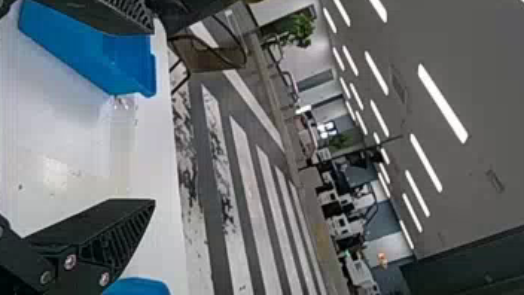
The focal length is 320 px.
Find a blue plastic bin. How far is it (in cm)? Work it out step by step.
Pixel: (104, 61)
Endpoints: (23, 32), (155, 73)
Span in pixels = sqrt((155 - 23)^2 + (73 - 32)^2) = 138 px
Actual span ≈ 21.7 cm
Distance from the camera = focal length * actual span / span in pixels = 320 * 21.7 / 138 = 50.3 cm
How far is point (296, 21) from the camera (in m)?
7.97
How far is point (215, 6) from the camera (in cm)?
165.0
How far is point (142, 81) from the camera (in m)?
0.60
